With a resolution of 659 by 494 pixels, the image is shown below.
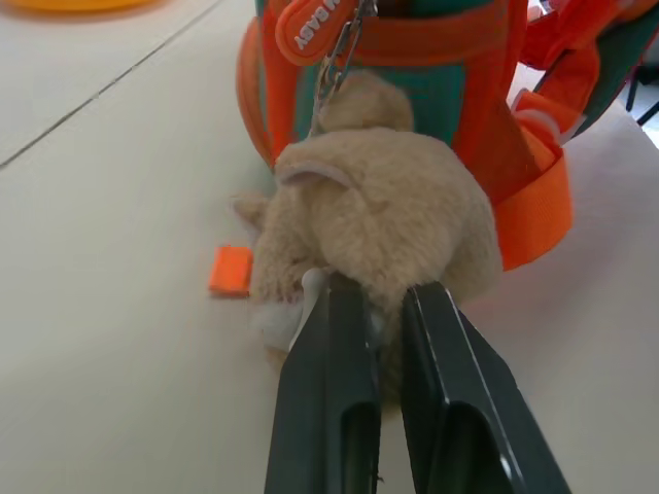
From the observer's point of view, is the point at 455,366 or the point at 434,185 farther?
the point at 434,185

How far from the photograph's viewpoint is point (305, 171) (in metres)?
0.096

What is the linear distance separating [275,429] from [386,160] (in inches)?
2.36

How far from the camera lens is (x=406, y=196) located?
0.086m

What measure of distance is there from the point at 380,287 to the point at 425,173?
0.096 feet

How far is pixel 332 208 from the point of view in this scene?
9.0 centimetres

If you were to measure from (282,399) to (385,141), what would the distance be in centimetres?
6.2

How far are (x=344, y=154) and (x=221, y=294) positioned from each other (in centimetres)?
11.0

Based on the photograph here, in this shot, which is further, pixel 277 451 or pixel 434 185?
pixel 434 185

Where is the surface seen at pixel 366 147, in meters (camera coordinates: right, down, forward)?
(0.008, -0.023, 0.093)

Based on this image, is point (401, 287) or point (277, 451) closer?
point (277, 451)

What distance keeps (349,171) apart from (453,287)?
38 mm

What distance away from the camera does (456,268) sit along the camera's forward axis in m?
0.097

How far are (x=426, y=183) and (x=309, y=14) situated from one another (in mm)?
56

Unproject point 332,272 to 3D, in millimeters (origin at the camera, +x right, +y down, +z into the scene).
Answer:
(1, 5, 85)

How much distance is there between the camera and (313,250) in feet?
0.319

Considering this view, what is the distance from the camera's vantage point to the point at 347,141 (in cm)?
9.6

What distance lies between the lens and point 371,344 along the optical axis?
0.224 ft

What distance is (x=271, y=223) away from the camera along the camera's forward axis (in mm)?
107

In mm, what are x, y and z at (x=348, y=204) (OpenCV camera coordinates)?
(4, -10, 88)

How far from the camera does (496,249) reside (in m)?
0.105
